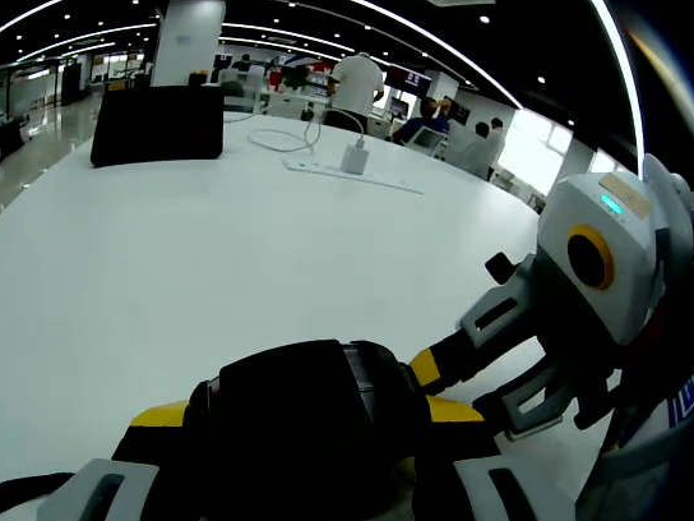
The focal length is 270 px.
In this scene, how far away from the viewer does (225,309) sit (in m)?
0.171

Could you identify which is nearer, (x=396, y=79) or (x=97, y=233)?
(x=97, y=233)

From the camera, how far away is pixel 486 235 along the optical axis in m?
0.499

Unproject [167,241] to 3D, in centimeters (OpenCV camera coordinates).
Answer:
(-15.7, -1.8, 20.1)

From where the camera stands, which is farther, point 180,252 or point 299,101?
point 299,101

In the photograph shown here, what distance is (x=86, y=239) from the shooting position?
0.534 ft

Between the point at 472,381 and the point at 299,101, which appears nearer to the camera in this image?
the point at 472,381

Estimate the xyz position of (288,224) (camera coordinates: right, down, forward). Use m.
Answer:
(-0.062, -0.039, 0.284)

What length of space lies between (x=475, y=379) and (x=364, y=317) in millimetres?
110

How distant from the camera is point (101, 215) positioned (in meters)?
0.194

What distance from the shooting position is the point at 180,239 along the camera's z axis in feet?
0.687

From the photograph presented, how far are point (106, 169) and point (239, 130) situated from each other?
0.355m

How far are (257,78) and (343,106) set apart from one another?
1.017 m

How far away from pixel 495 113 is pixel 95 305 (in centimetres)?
688.3

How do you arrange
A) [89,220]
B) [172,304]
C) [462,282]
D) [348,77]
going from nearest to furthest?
[172,304], [89,220], [462,282], [348,77]

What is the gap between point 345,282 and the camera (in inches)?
9.34

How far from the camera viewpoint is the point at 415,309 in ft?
0.785

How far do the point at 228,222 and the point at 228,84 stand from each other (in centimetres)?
298.7

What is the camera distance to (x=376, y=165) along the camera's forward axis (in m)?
0.620

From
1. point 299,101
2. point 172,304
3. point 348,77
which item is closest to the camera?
point 172,304

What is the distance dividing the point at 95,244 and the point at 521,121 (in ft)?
21.342

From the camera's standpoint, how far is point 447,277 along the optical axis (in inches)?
12.03

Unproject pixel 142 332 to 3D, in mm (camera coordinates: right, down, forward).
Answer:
(-128, 45, 131)
